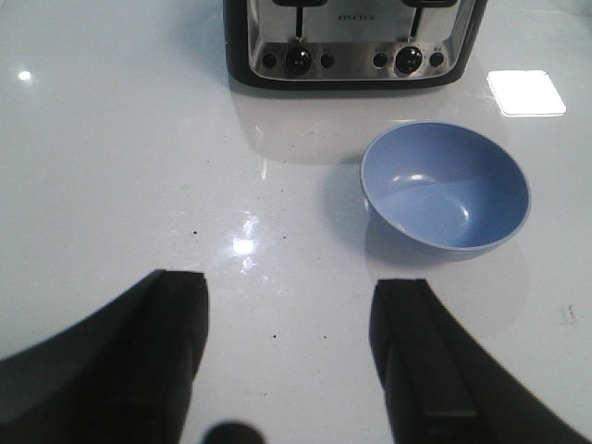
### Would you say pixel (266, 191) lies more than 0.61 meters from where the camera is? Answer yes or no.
no

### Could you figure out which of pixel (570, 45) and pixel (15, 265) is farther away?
pixel (570, 45)

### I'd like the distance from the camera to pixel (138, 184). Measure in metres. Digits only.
0.429

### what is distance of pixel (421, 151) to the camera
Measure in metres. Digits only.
0.423

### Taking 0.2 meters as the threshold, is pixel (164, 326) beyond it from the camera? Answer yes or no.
no

